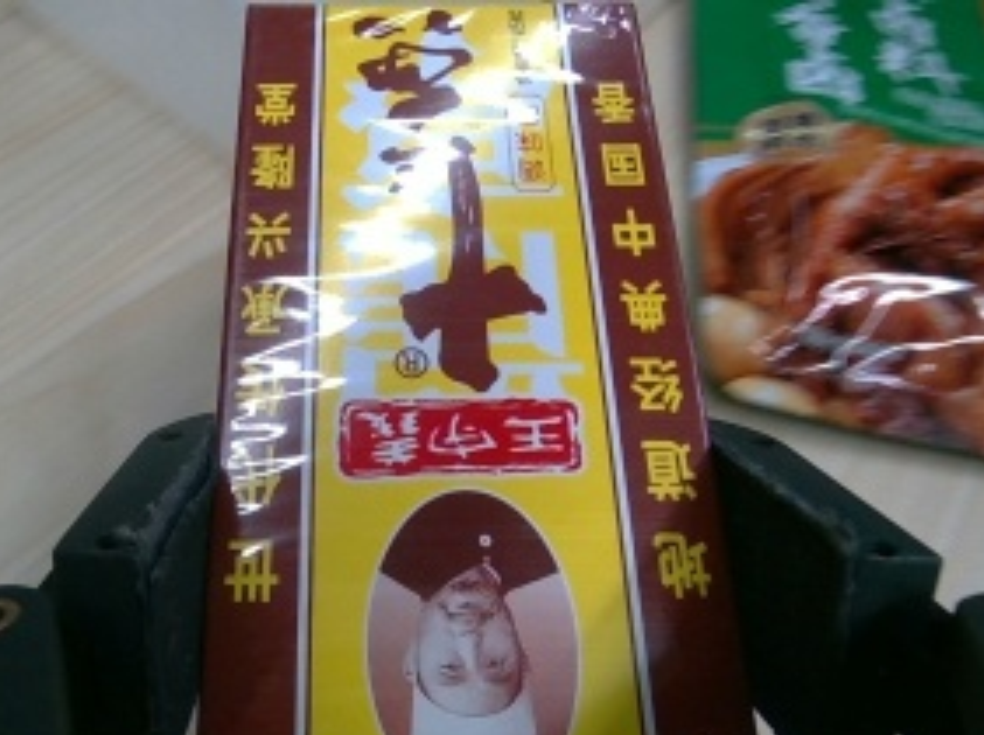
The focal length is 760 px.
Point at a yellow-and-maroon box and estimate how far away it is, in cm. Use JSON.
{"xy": [474, 677], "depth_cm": 7.1}
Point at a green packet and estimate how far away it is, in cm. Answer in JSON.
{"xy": [912, 162], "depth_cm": 20.9}
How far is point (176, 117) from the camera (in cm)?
21.2
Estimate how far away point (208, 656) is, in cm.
7.2
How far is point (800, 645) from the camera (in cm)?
7.0
